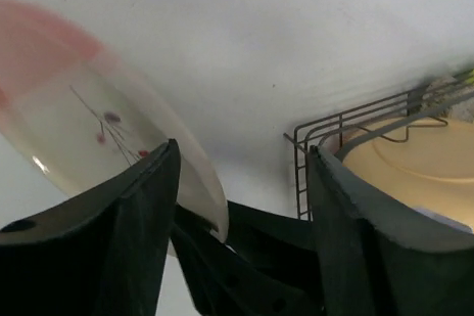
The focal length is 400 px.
To centre the cream-yellow plate near (461, 172) in the photo, should the camera be panned left or right?
Answer:
right
Hit the cream-yellow plate near (461, 172) from its right side, as seen in the image: would it move toward the picture's middle?
Answer:
yes
